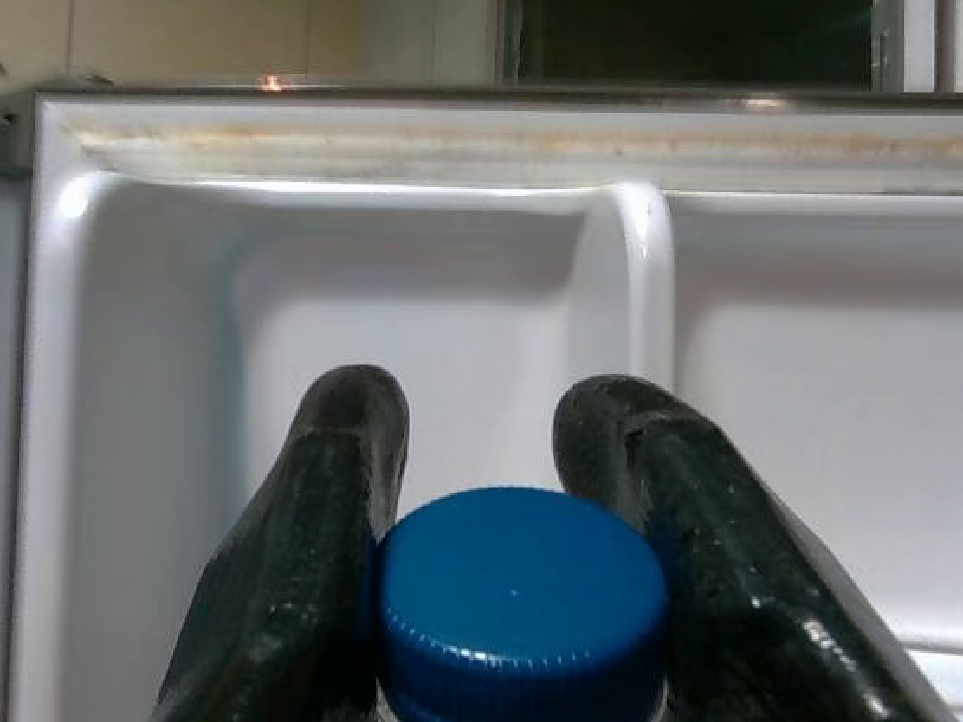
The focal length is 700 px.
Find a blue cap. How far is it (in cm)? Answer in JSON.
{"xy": [523, 601], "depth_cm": 6.1}
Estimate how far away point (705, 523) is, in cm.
6.4
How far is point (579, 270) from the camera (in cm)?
19.0
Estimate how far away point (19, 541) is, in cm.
18.6
